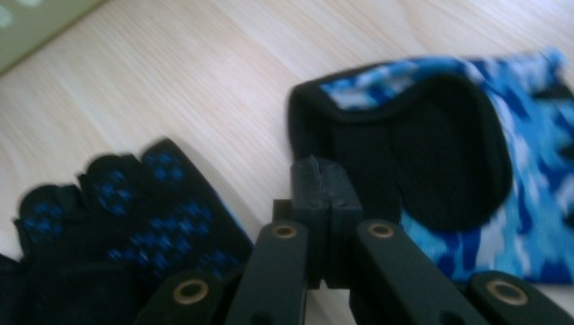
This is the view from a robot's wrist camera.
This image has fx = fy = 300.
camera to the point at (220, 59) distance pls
13.9 cm
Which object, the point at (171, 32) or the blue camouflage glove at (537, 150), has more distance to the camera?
the point at (171, 32)
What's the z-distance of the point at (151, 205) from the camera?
11.1 cm
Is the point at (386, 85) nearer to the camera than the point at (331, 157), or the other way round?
the point at (331, 157)
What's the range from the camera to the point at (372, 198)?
9.2 cm
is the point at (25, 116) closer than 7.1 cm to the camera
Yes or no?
no
